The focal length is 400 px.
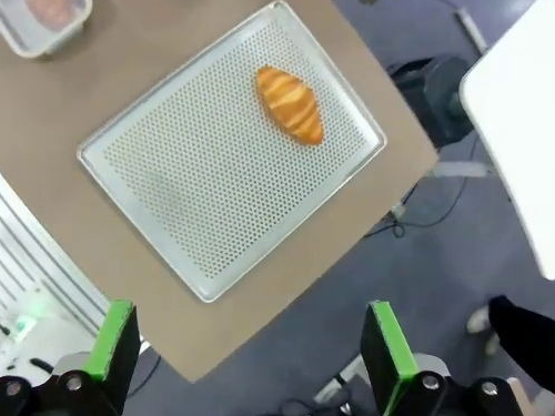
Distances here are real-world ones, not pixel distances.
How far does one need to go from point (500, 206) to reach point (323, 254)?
5.506 ft

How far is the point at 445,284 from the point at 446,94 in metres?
1.00

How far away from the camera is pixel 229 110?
0.60 m

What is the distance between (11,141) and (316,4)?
542mm

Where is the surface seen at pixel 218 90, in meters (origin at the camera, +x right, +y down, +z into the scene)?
(-0.089, -0.179, 0.590)

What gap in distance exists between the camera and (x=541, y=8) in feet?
2.66

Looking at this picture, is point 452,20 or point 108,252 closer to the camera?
point 108,252

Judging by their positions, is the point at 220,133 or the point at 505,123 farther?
the point at 505,123

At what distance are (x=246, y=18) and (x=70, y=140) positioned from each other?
33.4 cm

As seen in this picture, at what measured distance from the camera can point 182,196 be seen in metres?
0.59

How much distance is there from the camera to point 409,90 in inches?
51.25

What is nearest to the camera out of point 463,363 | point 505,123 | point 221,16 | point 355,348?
point 221,16

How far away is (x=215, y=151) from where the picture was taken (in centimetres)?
59.7

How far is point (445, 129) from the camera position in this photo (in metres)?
1.27

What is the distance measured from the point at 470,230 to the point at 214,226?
5.443 feet

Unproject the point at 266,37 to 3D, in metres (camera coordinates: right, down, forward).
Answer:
(-0.014, -0.273, 0.605)

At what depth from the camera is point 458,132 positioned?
1288mm

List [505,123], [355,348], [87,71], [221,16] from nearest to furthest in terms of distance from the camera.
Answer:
[87,71] < [221,16] < [505,123] < [355,348]

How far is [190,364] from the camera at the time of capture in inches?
24.28

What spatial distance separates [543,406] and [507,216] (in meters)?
1.75

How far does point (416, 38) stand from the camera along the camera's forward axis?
5.616 ft

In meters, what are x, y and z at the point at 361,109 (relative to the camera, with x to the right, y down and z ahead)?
(0.142, -0.165, 0.655)
